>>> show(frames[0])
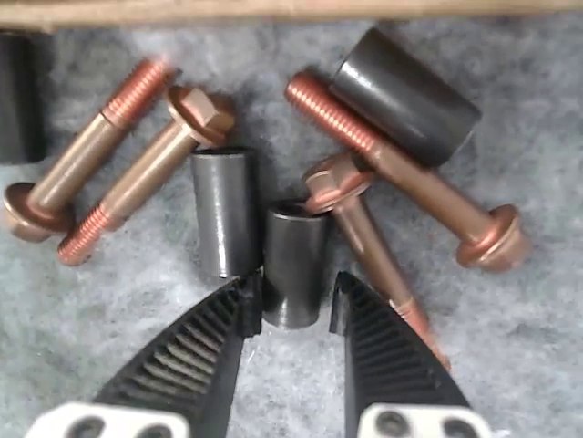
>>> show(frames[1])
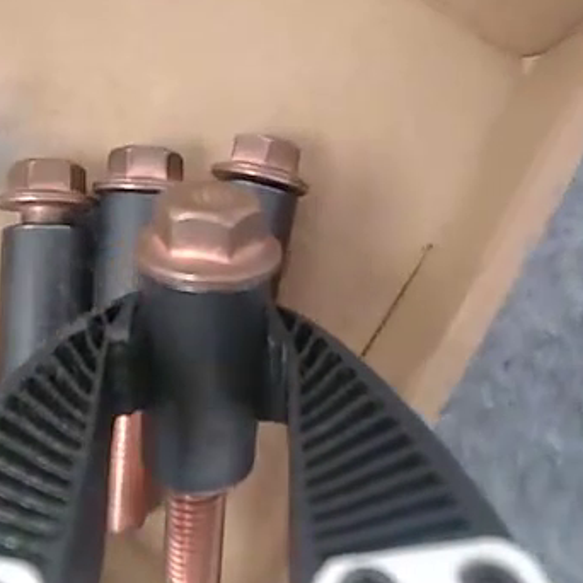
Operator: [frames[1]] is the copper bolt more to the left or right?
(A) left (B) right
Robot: A
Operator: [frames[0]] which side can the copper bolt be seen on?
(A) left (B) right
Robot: B
